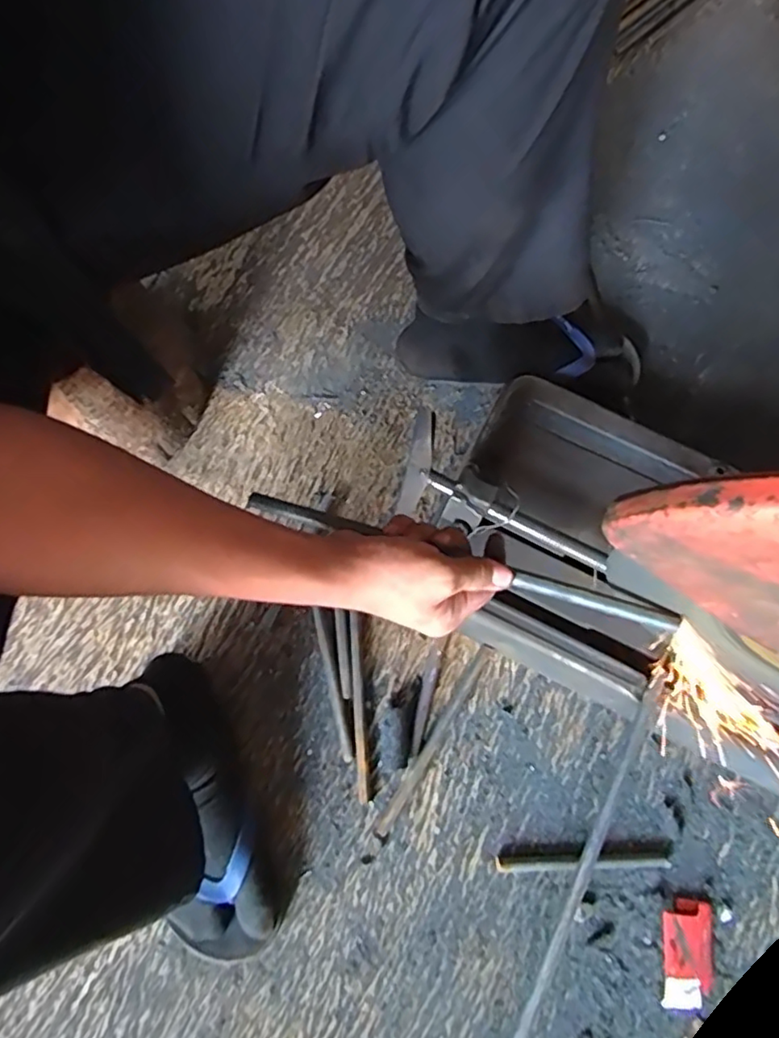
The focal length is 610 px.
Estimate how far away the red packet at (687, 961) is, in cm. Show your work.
Opposite edges: (687, 897), (687, 1012)
Actual size ≈ 10.3 cm
Size in pixels = 1012 - 897 = 115 px
Depth = focal length * actual size / size in pixels = 610 * 10.3 / 115 = 54.6 cm
